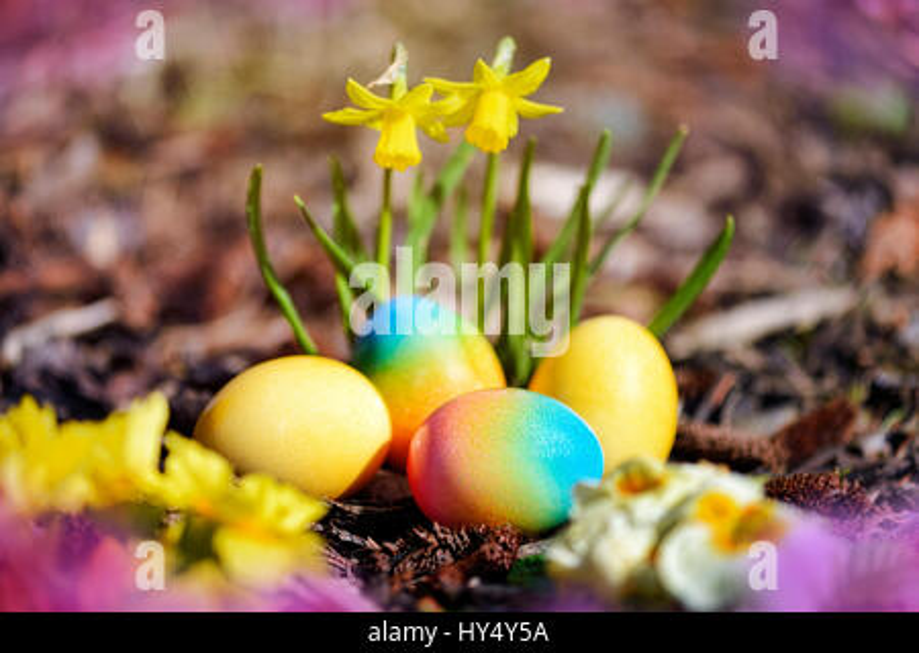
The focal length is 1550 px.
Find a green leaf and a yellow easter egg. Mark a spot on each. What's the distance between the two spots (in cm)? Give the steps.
Green leaf: pixel (268, 266), depth ≈ 51.4 cm
Yellow easter egg: pixel (301, 423), depth ≈ 46.0 cm
Difference in the image plane ≈ 5.1 cm
Depth difference = 51.4 - 46.0 = 5.4 cm
Total distance = √(difference in the image plane² + depth difference²) = √(5.1² + 5.4²) = 7.4 cm
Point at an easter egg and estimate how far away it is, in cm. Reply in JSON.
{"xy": [501, 460], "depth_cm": 44.1}
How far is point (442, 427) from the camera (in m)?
0.450
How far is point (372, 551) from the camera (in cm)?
45.4
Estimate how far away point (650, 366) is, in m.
0.482
